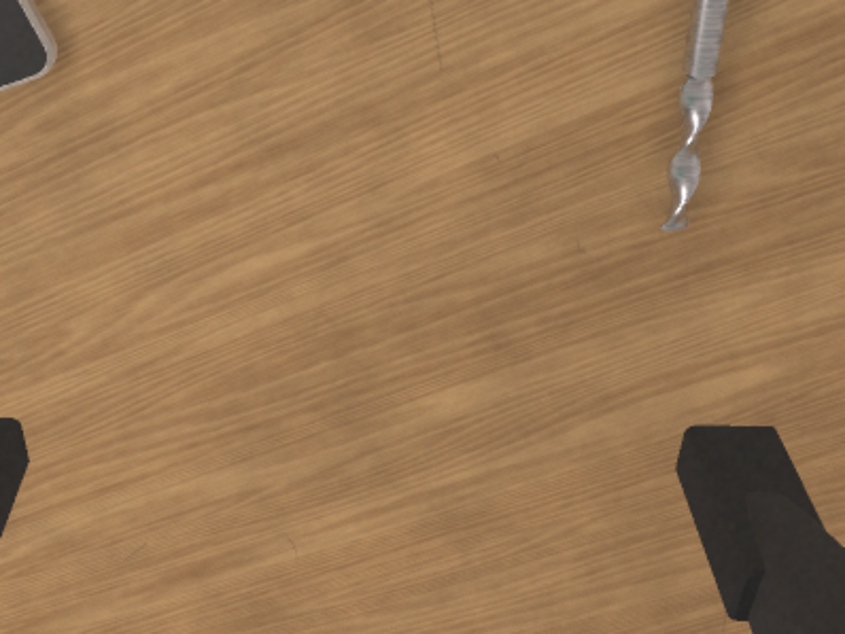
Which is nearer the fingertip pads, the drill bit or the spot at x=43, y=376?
the drill bit
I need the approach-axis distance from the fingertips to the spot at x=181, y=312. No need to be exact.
about 25 cm
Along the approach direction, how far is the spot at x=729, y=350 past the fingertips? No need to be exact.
about 25 cm
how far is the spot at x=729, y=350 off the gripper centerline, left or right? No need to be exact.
right 16 cm
